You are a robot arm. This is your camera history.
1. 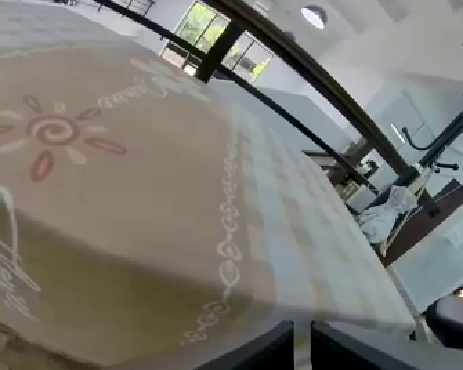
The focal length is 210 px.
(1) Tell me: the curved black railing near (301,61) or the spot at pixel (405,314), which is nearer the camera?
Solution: The spot at pixel (405,314) is nearer the lens.
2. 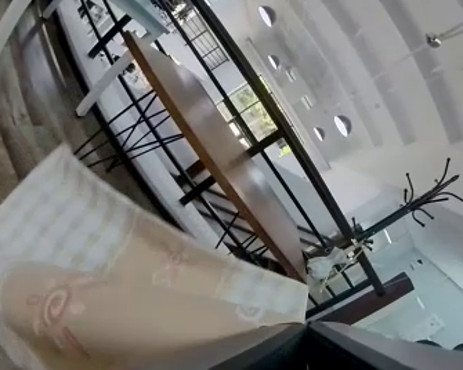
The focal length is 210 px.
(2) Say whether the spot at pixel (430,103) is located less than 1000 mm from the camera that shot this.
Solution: No.
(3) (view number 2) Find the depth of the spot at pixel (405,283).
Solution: 1304 mm.
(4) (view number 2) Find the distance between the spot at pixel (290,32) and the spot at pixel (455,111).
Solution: Looks like 4851 mm.
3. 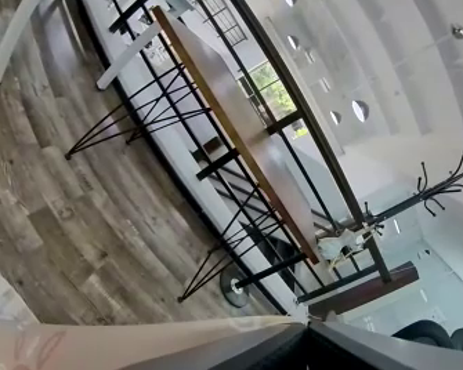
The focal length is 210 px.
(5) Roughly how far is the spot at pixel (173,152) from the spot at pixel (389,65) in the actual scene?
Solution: Around 5352 mm.
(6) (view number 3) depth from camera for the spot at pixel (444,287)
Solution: The depth is 2205 mm.
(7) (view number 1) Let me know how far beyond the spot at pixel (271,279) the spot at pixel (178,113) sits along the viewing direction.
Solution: Looks like 169 mm.
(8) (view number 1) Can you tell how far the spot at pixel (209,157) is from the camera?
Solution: Close to 260 mm.
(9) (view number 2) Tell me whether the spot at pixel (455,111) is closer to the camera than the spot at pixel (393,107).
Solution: Yes.
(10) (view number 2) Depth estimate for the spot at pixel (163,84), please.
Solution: 617 mm or so.
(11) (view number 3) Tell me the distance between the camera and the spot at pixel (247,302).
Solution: Close to 1417 mm.
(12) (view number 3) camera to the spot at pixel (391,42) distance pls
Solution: Roughly 3413 mm.
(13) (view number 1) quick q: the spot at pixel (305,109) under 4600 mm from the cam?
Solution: Yes.
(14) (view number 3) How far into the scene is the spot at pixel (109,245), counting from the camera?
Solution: Roughly 926 mm.
